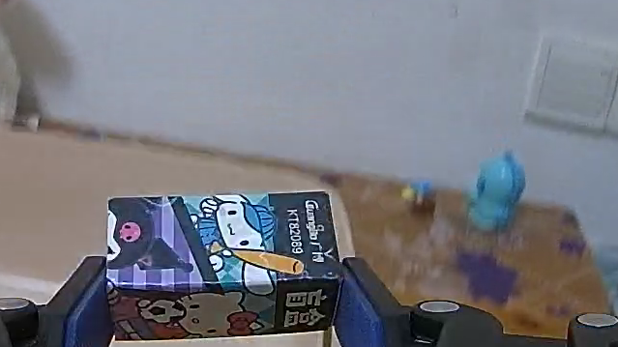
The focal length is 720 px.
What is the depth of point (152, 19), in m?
0.695
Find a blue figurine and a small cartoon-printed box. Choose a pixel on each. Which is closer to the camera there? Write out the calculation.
Blue figurine: at (502, 179), depth ≈ 60.2 cm
Small cartoon-printed box: at (195, 266), depth ≈ 12.8 cm
Compare the depths: 12.8 < 60.2
Closer: small cartoon-printed box
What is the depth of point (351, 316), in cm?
12.0
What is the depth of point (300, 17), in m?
0.669
